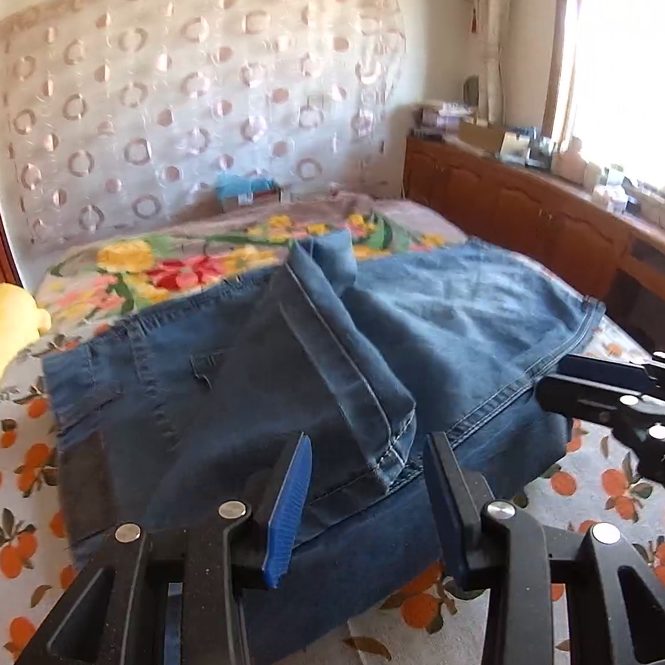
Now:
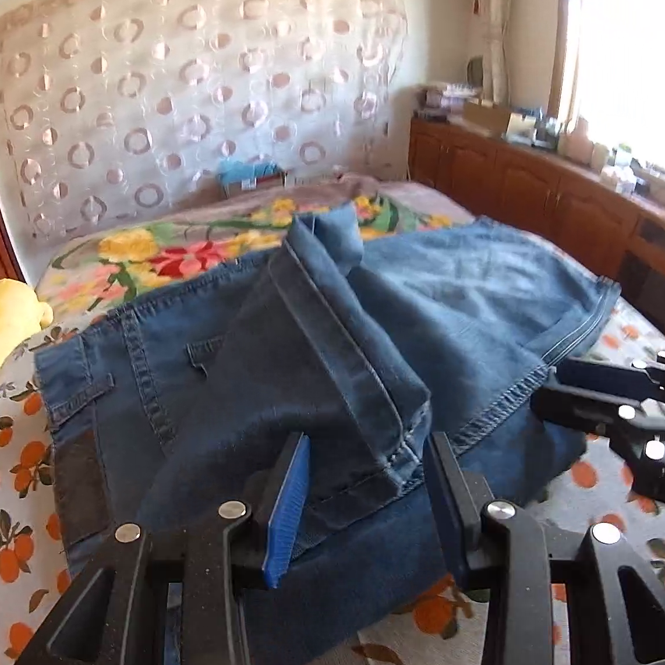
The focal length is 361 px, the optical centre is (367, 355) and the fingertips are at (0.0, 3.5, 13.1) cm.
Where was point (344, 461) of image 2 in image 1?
[337, 462]
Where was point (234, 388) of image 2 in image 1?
[237, 396]
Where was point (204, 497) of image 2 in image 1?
[206, 497]
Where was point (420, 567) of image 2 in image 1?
[404, 561]
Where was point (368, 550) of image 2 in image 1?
[359, 544]
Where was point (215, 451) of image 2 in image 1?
[217, 455]
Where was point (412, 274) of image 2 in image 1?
[403, 294]
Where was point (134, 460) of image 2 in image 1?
[140, 466]
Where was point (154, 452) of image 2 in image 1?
[159, 457]
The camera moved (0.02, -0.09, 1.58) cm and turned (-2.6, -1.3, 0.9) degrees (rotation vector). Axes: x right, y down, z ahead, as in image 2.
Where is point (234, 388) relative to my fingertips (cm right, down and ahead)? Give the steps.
Same point in image 1: (237, 396)
Lens distortion: small
With the camera's turn undone = (237, 396) rotated by (2.6, 1.3, -0.9) degrees = (247, 381)
Disparity in x = 247 - 234 = 13 px
Pixels from centre = 247 - 367 = -120 px
Depth = (focal length * move right - pixels from centre * move ahead) / disparity = (361 * 0.02 - (-120) * 1.58) / 13 = (7.22 - (-189.6)) / 13 = 196.82 / 13 = 15.1 cm
Right of the camera ~ -5.9 cm
Down from the camera ~ 1.4 cm
Offset = (right, down, depth) - fingertips = (-5.9, 1.4, 15.1) - (0.0, 3.5, 13.1) = (-5.9, -2.1, 2.0) cm
Would the fingertips close on that exact spot? no
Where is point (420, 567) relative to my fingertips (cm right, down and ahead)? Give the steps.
Same point in image 1: (404, 561)
Lens distortion: too large to triangulate
Depth by eye ~ 12.7 cm
Right of the camera ~ 2.2 cm
Down from the camera ~ 8.6 cm
Offset = (right, down, depth) - fingertips = (2.2, 8.6, 12.7) - (0.0, 3.5, 13.1) = (2.2, 5.1, -0.4) cm
Would the fingertips close on that exact spot? no
